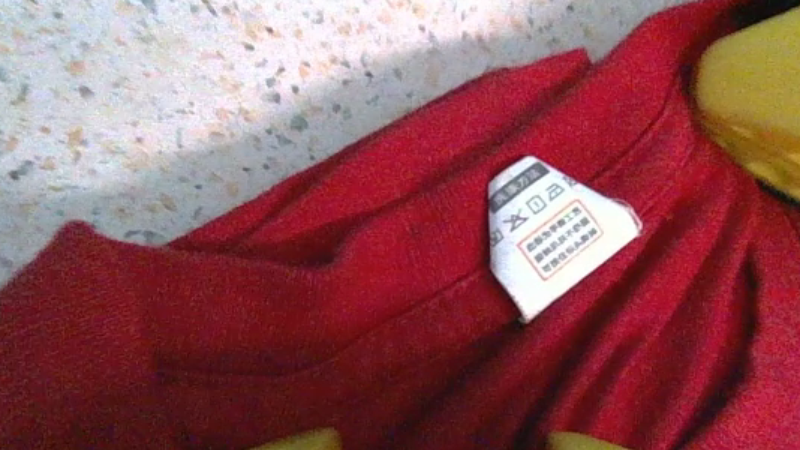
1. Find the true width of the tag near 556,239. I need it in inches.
0.9
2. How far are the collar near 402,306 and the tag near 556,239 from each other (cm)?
2.9
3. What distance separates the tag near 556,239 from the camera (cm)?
10.1
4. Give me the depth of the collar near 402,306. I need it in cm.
10.0
